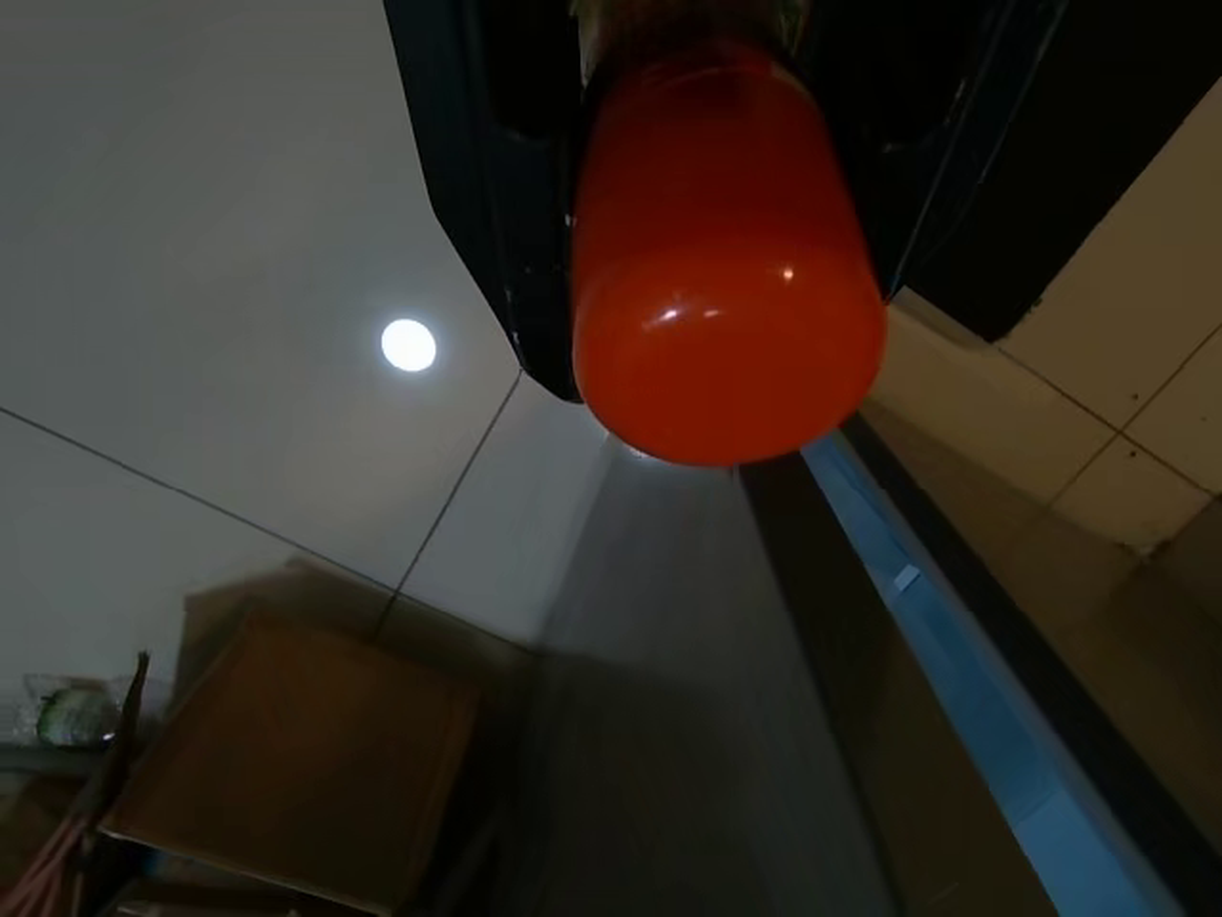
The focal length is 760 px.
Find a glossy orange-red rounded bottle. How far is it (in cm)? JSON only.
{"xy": [726, 251], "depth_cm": 5.7}
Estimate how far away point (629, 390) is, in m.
0.064
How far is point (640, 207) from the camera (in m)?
0.062
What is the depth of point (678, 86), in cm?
6.4
